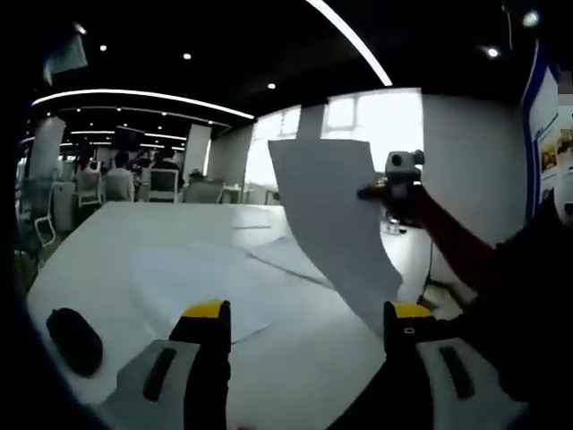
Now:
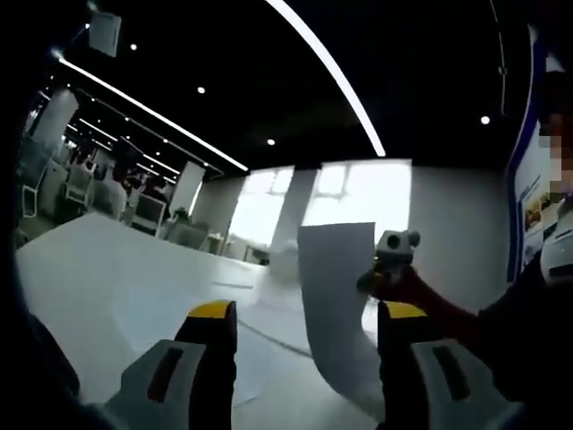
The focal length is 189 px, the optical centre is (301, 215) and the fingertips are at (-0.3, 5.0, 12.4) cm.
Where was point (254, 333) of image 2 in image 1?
[274, 268]
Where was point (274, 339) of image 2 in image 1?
[292, 272]
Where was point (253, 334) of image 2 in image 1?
[273, 269]
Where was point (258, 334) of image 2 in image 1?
[277, 268]
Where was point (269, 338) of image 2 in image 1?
[287, 271]
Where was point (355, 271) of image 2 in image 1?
[353, 184]
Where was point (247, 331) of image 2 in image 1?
[267, 267]
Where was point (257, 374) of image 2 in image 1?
[272, 306]
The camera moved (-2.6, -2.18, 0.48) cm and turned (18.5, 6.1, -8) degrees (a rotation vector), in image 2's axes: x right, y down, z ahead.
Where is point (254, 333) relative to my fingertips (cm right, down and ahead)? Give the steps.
Match in image 1: (274, 268)
Lens distortion: too large to triangulate
Depth by eye ≈ 30.0 cm
Right of the camera ≈ -8.9 cm
Down from the camera ≈ 22.3 cm
Offset = (right, down, depth) - fingertips = (-8.9, 22.3, 30.0) - (-0.3, 5.0, 12.4) = (-8.6, 17.3, 17.6) cm
Between the fingers? no
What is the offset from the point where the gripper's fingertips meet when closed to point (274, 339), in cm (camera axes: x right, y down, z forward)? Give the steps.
Match in image 1: (292, 272)
Lens distortion: too large to triangulate
Depth by eye ≈ 29.7 cm
Right of the camera ≈ -5.1 cm
Down from the camera ≈ 23.3 cm
Offset = (right, down, depth) - fingertips = (-5.1, 23.3, 29.7) - (-0.3, 5.0, 12.4) = (-4.8, 18.3, 17.3) cm
Between the fingers? no
